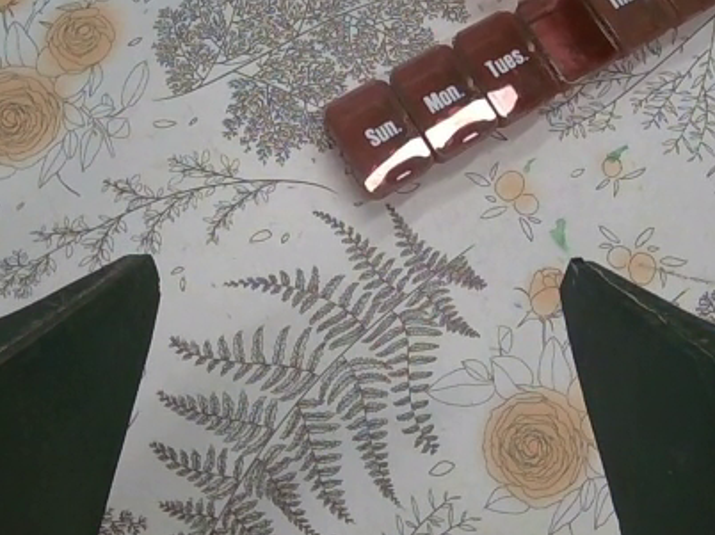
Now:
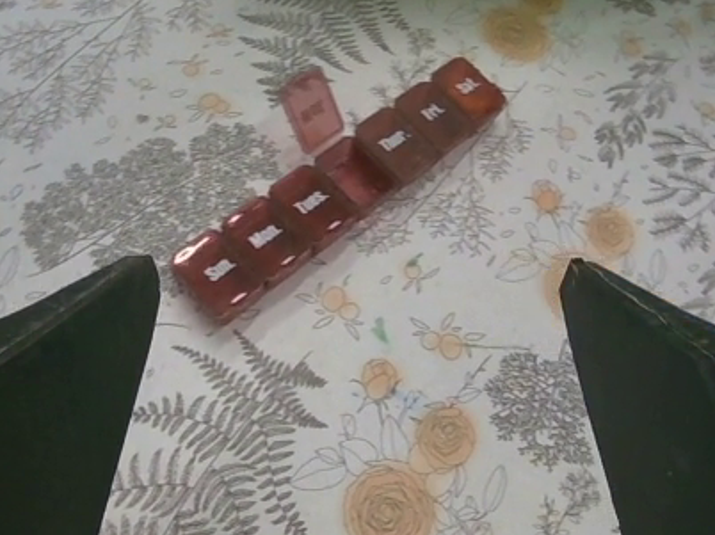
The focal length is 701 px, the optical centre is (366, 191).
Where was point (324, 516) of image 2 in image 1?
[461, 435]
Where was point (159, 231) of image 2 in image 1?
[311, 68]
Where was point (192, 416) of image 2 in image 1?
[328, 297]
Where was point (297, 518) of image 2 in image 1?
[431, 431]
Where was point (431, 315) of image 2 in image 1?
[625, 226]
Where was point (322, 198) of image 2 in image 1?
[521, 59]
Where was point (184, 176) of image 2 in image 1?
[348, 1]
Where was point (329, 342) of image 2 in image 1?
[497, 237]
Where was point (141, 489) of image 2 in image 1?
[263, 366]
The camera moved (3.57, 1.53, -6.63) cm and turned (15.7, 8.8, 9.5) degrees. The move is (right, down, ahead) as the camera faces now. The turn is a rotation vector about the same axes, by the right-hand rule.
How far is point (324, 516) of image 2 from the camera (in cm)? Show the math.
Same point in image 1: (461, 435)
Lens distortion: small
With the camera's turn undone = (461, 435) rotated by (-15.7, -8.8, -9.5) degrees = (420, 660)
Parallax in y = 660 - 516 = 144 px
Pixels from centre = 660 - 191 = 469 px
Depth = (focal length * move down - pixels from centre * move ahead) / parallax = (701 * 1.53 - 469 * (-6.63)) / 144 = (1072.53 - (-3109.47)) / 144 = 4182 / 144 = 29.0 cm
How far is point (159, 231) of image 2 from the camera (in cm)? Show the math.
Same point in image 1: (311, 68)
Lens distortion: small
With the camera's turn undone = (311, 68) rotated by (-15.7, -8.8, -9.5) degrees = (197, 280)
Parallax in y = 280 - 231 = 49 px
Pixels from centre = 280 - 191 = 89 px
Depth = (focal length * move down - pixels from centre * move ahead) / parallax = (701 * 1.53 - 89 * (-6.63)) / 49 = (1072.53 - (-590.07)) / 49 = 1662.6 / 49 = 33.9 cm
